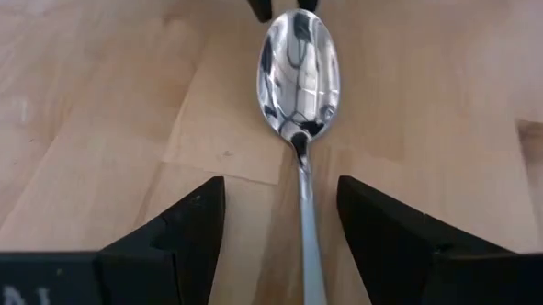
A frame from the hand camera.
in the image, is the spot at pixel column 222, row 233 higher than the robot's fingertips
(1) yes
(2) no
2
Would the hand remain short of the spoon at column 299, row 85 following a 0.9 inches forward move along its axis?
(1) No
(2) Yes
1
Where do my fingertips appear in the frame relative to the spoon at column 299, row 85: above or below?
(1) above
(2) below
2
